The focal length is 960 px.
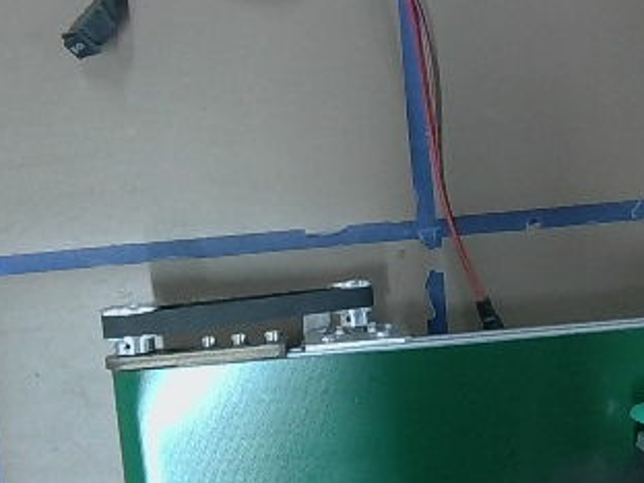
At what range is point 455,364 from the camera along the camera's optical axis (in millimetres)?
416

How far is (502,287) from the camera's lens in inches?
19.07

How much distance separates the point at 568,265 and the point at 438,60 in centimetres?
12.1

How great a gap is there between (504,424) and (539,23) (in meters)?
0.199

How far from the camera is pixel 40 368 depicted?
19.37 inches

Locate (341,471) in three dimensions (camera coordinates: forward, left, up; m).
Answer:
(0.420, -0.009, -0.102)

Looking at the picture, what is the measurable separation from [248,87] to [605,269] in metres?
0.201

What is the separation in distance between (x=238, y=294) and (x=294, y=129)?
3.46 inches

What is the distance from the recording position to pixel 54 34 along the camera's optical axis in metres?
0.485

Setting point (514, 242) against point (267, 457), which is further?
point (514, 242)

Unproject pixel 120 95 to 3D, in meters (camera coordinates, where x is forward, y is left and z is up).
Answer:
(0.485, 0.100, 0.072)

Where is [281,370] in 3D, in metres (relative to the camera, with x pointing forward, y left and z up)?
(0.419, 0.018, -0.057)

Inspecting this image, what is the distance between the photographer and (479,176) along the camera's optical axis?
1.584ft

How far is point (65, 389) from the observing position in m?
0.492

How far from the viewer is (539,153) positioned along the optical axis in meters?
0.482

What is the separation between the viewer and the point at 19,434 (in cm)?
49.4

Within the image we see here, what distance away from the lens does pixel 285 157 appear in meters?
0.485

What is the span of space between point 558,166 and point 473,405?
5.40 inches

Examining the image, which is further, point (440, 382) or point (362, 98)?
point (362, 98)

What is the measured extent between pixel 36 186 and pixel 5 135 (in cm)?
3.0

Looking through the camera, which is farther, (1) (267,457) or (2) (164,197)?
(2) (164,197)
